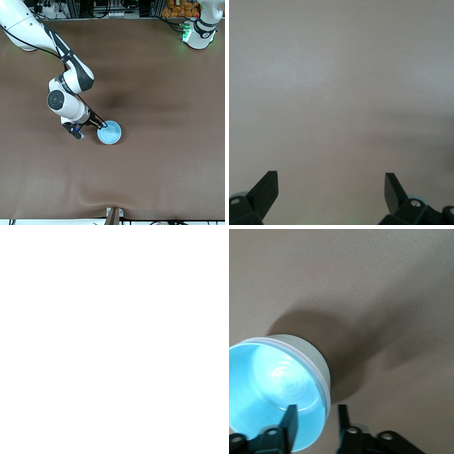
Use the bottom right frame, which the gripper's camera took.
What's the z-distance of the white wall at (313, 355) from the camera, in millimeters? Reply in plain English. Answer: Seen from the camera, the white wall at (313, 355) lies at a depth of 182 mm.
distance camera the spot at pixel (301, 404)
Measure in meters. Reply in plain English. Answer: The distance between the lens and the spot at pixel (301, 404) is 0.215 m.
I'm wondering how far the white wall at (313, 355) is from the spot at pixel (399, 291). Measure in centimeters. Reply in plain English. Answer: Straight-line distance, the spot at pixel (399, 291) to the white wall at (313, 355): 9.7 cm.
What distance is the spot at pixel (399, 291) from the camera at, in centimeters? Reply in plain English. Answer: The z-distance from the camera to the spot at pixel (399, 291) is 18.0 cm.
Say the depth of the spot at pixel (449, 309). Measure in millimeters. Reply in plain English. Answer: The spot at pixel (449, 309) appears at a camera distance of 177 mm.
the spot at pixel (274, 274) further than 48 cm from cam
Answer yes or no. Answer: no
